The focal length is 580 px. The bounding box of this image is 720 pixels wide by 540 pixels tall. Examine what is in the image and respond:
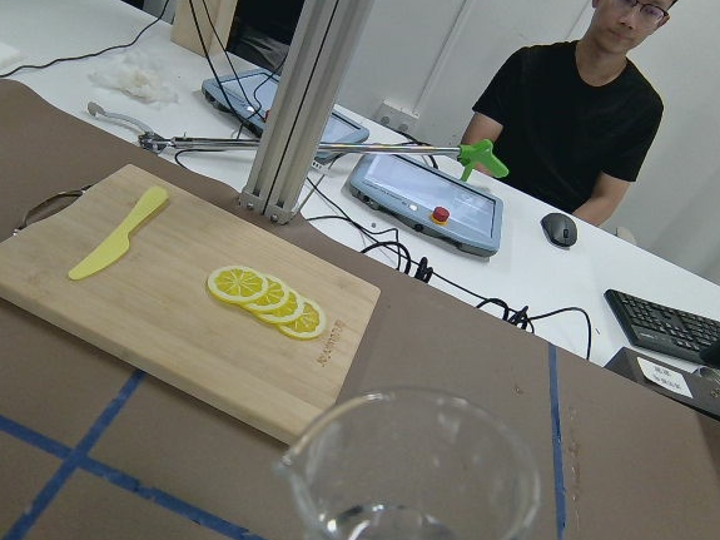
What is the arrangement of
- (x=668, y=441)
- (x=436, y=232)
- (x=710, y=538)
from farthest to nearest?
(x=436, y=232) → (x=668, y=441) → (x=710, y=538)

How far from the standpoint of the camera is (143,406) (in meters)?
0.463

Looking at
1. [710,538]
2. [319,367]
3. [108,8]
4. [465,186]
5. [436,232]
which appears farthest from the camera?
[108,8]

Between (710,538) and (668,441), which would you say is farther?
(668,441)

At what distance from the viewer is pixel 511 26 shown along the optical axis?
230.2 centimetres

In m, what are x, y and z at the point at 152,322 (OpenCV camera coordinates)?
(-0.183, 0.046, 0.508)

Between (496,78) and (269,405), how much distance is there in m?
1.388

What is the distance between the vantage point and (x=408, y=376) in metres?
0.604

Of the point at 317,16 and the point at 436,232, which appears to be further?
the point at 436,232

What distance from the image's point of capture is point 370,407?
6.31 inches

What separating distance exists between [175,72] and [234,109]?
19.5 cm

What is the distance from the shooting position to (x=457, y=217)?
108.5cm

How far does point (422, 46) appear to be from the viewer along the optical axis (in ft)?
7.933

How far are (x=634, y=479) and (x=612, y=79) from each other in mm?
1162

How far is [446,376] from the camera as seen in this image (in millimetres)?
626

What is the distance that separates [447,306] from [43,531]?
49.0cm

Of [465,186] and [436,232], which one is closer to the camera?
[436,232]

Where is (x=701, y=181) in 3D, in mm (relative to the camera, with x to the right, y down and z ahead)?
(1437, -374, 2447)

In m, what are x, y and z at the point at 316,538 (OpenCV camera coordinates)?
(-0.011, 0.067, 0.145)

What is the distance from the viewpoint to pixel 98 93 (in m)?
0.995

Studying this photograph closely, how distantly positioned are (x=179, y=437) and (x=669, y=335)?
3.079 feet

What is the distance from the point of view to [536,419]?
0.630 metres

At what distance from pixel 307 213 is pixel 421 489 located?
0.819 m
